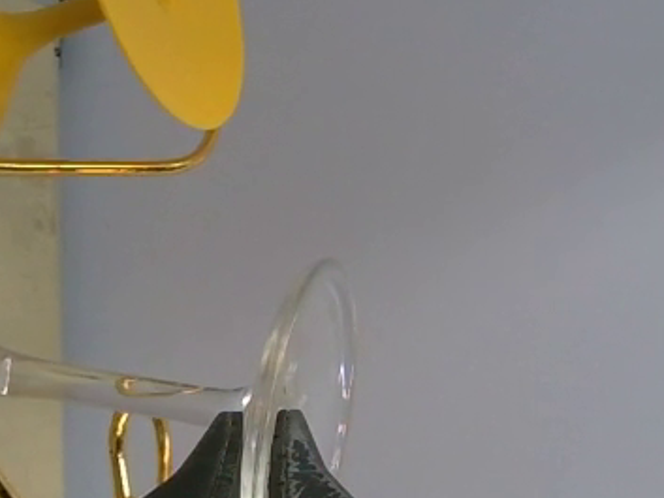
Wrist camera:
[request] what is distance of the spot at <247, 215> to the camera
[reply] ~65.8 cm
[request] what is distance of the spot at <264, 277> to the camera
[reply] ~64.6 cm
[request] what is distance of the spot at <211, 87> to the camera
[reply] ~19.9 cm
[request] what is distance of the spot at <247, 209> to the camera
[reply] ~65.9 cm
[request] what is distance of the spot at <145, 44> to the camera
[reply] ~17.2 cm
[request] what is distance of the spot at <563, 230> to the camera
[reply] ~58.0 cm
